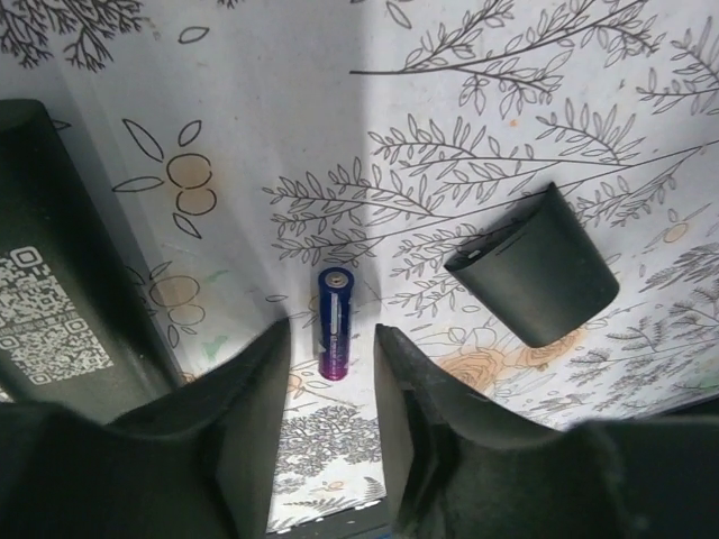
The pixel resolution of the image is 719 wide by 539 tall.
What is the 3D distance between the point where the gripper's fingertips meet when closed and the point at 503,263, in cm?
5.8

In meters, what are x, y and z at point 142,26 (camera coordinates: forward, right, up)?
(0.083, -0.038, 0.043)

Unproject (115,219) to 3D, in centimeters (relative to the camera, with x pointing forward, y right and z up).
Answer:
(10.6, -5.5, 1.1)

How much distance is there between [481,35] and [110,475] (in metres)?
0.104

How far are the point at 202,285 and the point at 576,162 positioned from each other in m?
0.109

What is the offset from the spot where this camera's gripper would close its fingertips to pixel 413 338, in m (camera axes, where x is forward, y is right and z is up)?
(0.026, 0.029, -0.004)

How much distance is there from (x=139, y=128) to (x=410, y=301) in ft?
0.318

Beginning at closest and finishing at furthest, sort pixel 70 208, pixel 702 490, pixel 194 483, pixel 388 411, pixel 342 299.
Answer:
pixel 702 490 < pixel 194 483 < pixel 70 208 < pixel 388 411 < pixel 342 299

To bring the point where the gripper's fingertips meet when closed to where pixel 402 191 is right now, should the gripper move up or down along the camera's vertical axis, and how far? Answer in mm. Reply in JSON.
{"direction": "up", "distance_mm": 41}

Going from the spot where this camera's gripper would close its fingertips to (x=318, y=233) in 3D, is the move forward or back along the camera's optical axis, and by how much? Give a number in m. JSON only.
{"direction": "back", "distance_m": 0.022}

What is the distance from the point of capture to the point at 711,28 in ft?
0.400

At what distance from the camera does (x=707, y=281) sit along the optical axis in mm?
212

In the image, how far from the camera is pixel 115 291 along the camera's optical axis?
10.5 cm

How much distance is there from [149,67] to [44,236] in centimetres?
3.7

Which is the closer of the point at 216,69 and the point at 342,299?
the point at 216,69

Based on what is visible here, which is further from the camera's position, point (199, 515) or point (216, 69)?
point (216, 69)

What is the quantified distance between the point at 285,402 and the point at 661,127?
144mm

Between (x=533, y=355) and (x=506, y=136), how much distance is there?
0.118 meters

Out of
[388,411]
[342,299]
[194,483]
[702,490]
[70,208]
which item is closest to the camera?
[702,490]

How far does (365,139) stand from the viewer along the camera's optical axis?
0.369 ft

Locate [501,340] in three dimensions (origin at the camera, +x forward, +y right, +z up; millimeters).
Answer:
(195, 56, -28)

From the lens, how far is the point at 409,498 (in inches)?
3.37

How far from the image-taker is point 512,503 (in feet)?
0.153

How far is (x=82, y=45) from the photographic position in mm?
82

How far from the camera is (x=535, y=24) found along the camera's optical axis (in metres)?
0.106

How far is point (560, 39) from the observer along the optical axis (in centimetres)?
11.1

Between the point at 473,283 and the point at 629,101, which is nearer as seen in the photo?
the point at 629,101
